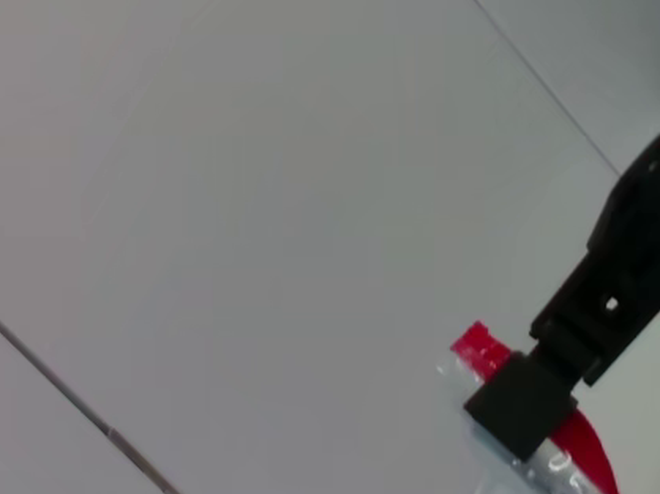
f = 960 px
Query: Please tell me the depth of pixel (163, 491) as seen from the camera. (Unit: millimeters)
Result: Estimated at 484 mm.
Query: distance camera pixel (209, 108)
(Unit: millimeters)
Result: Roughly 575 mm.
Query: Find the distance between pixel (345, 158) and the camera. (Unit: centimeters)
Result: Depth: 62.7 cm.
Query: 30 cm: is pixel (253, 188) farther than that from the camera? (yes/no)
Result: Yes.
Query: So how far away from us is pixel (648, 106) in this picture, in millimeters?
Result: Approximately 858 mm.
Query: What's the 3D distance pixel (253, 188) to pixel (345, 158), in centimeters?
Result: About 7.9 cm apart.
